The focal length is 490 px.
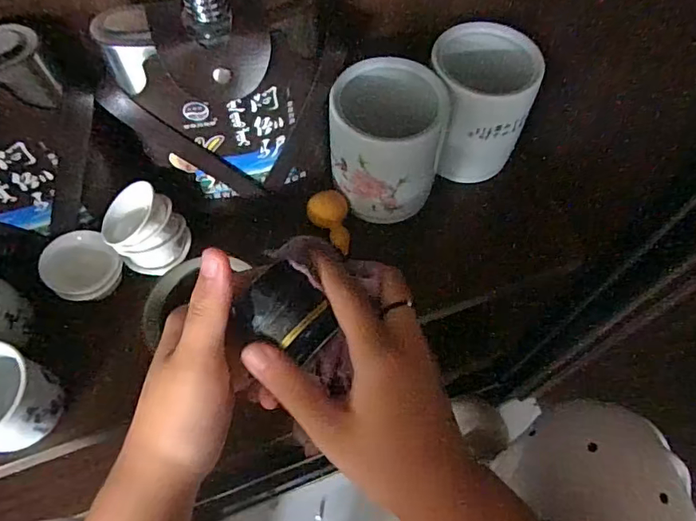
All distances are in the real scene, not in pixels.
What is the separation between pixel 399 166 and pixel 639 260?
22.1 cm

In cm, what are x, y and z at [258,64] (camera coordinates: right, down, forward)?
(-6.0, -13.3, 33.8)

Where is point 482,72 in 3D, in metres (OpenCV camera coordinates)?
(0.115, -0.160, 0.414)

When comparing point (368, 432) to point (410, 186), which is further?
point (410, 186)

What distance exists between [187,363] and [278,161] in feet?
0.796

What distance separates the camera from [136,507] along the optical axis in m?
0.231

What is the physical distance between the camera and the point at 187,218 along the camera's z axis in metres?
0.450

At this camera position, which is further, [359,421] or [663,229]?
[663,229]

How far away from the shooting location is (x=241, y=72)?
1.121 feet

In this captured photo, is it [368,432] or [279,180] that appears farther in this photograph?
[279,180]

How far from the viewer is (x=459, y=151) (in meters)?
0.447

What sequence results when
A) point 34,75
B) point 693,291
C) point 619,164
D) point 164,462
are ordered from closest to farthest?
point 164,462, point 34,75, point 693,291, point 619,164

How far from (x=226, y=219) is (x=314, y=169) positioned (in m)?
0.094

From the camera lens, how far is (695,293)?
1.221 ft

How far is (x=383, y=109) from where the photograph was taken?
393 millimetres

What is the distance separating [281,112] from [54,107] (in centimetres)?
15.2

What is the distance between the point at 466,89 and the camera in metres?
0.410

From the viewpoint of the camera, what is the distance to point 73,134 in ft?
1.195

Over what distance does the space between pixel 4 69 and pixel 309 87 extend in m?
0.195

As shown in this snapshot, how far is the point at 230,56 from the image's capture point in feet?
1.089

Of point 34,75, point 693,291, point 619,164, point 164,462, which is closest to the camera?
point 164,462

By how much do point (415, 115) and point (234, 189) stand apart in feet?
0.564

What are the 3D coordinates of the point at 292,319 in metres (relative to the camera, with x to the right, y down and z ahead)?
(-0.028, 0.030, 0.252)
